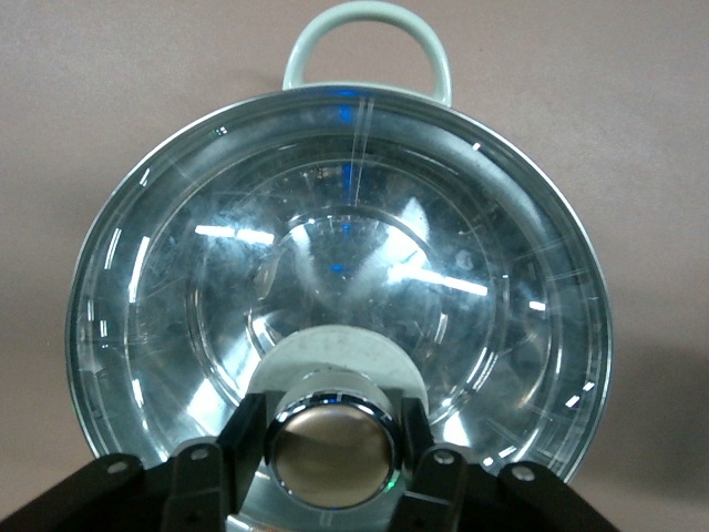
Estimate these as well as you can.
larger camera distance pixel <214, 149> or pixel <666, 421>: pixel <666, 421>
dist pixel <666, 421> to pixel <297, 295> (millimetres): 331
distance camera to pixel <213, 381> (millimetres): 197
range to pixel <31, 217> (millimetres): 310
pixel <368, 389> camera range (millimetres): 141
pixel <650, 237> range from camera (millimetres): 316
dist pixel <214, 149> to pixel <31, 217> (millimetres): 224
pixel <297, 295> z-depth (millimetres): 203
